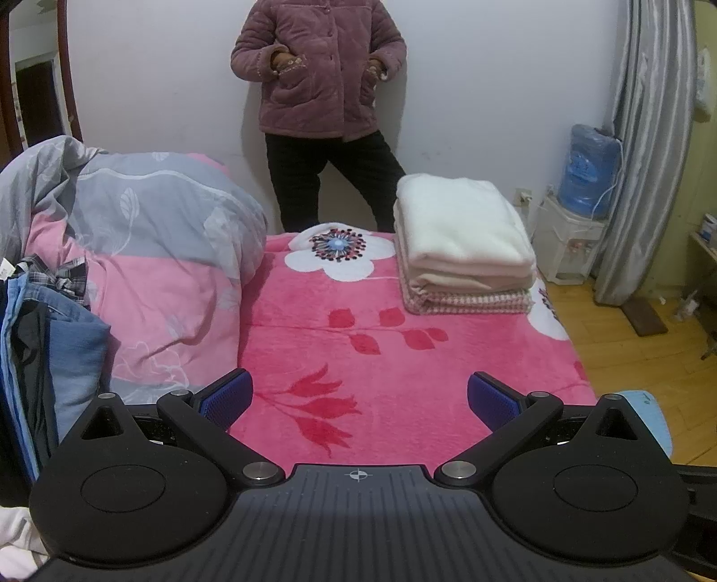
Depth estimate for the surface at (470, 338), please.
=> In camera coordinates, the surface at (470, 338) has a depth of 0.519m.
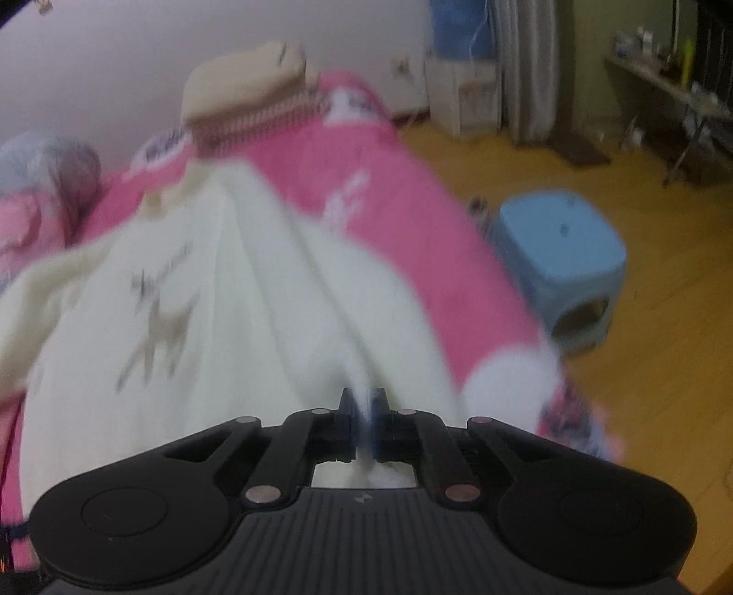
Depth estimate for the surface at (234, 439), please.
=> In camera coordinates, the surface at (234, 439) has a depth of 0.079m.
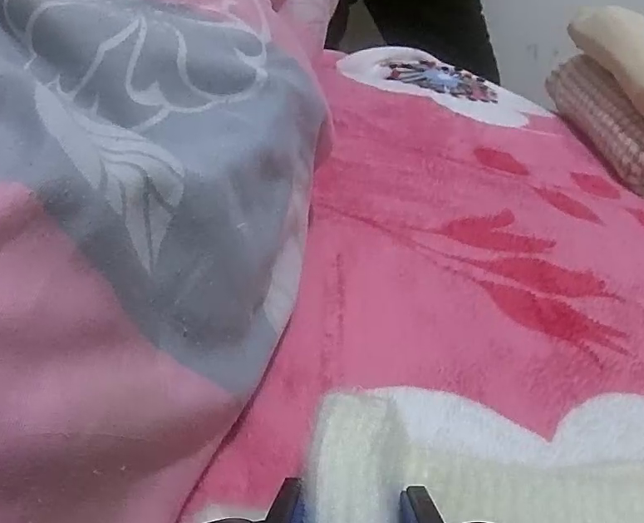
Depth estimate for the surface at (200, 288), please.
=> In camera coordinates, the surface at (200, 288) has a depth of 0.165m.
